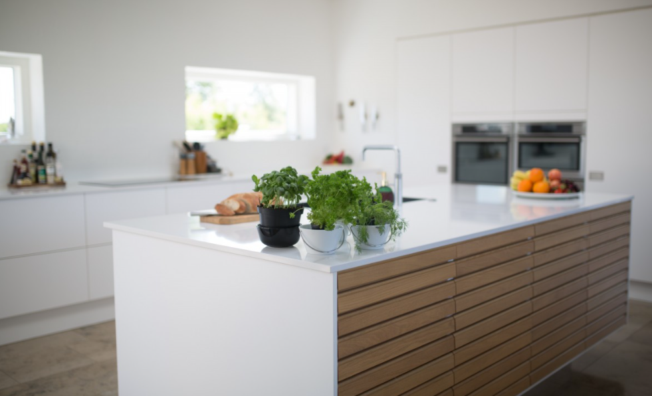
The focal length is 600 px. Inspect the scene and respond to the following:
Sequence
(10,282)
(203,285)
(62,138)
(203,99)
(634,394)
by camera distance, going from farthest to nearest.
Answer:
(203,99) > (62,138) > (10,282) > (634,394) > (203,285)

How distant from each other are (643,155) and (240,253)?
3442 millimetres

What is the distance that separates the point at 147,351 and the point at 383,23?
13.8 ft

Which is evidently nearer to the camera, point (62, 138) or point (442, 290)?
point (442, 290)

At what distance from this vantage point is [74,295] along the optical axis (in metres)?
3.75

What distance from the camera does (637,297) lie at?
4.42m

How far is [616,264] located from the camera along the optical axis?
3396 mm

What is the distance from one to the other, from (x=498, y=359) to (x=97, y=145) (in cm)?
325

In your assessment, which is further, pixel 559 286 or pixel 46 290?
pixel 46 290

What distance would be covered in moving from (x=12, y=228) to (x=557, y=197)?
121 inches

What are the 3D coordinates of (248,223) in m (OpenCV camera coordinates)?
(-0.32, 0.11, 2.49)

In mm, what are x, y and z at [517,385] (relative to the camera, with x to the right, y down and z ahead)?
(821, 802, 2566)

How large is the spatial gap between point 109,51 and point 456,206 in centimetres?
289

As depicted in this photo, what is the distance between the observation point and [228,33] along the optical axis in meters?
5.20

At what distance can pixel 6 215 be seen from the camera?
3447 millimetres

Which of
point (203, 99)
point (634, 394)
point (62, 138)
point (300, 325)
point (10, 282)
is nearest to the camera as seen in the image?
point (300, 325)

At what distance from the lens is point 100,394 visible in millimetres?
2840

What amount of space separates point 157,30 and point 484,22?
2.64 m

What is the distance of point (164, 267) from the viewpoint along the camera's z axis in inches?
88.5

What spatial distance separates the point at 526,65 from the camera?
471cm

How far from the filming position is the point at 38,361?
327 centimetres

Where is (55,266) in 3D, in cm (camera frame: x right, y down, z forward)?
(-165, 42, 366)

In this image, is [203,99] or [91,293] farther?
[203,99]
